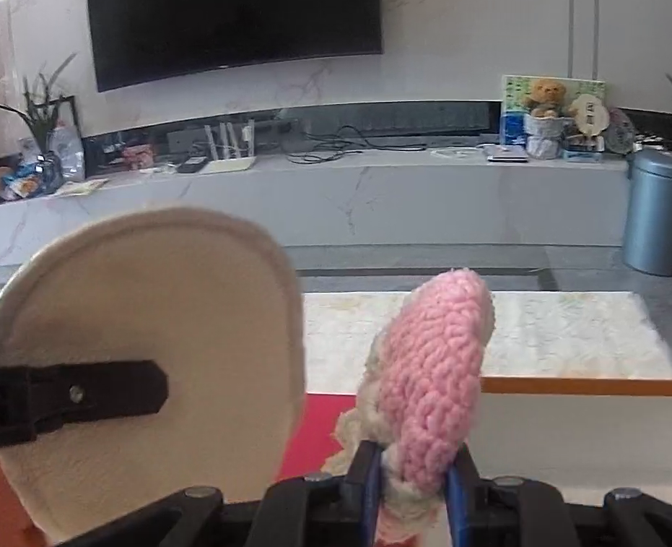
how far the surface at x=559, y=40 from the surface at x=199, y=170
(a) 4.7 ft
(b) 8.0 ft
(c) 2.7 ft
(a) 4.7 ft
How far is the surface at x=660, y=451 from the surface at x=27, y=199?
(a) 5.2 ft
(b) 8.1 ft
(b) 8.1 ft
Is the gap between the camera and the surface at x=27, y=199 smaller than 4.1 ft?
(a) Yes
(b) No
(b) No
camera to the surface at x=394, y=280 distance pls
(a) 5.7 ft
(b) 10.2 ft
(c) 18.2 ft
(a) 5.7 ft
